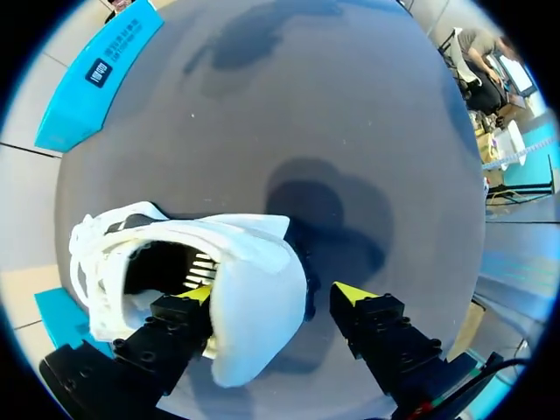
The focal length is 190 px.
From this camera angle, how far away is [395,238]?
151mm

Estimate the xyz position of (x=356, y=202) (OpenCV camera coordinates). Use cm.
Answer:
(7.0, -1.1, 15.6)

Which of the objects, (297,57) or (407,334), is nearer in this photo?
(407,334)

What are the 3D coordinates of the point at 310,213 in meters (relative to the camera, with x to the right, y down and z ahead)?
(0.028, 0.000, 0.160)

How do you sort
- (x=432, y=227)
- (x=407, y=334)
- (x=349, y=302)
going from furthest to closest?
(x=432, y=227) → (x=349, y=302) → (x=407, y=334)

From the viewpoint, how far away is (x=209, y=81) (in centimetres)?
17.5

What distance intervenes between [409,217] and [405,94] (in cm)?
15.4

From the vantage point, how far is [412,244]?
5.87 inches

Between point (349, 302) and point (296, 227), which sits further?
point (296, 227)

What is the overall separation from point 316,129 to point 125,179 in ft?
0.803

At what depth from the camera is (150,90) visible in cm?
18.6

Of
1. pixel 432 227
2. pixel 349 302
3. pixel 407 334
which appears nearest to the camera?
pixel 407 334

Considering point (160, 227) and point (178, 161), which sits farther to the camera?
point (178, 161)

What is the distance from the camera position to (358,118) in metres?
0.158

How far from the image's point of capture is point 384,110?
0.507ft

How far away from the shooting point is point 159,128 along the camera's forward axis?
180 millimetres

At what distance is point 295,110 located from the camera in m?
0.164

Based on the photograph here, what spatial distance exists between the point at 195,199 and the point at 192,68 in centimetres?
19.6

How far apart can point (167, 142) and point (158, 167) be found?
0.032 m

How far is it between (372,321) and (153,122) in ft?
0.953

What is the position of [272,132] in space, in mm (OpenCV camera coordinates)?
(-6, -78, 165)

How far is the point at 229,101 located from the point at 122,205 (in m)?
0.191

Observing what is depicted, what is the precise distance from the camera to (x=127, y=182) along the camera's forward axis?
18.2cm
